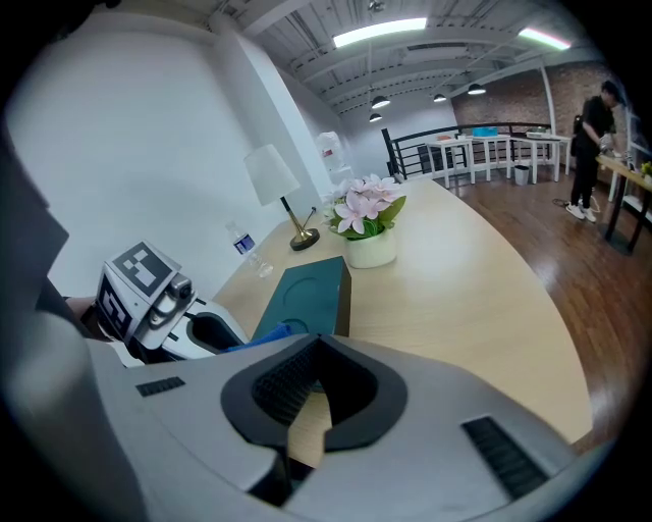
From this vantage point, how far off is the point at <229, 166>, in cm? 76.4
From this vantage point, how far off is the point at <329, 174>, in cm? 170.1
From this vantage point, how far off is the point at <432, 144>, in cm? 193.4
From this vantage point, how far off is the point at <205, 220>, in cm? 62.2
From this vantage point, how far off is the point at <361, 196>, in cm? 28.7
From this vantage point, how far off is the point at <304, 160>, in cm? 109.1
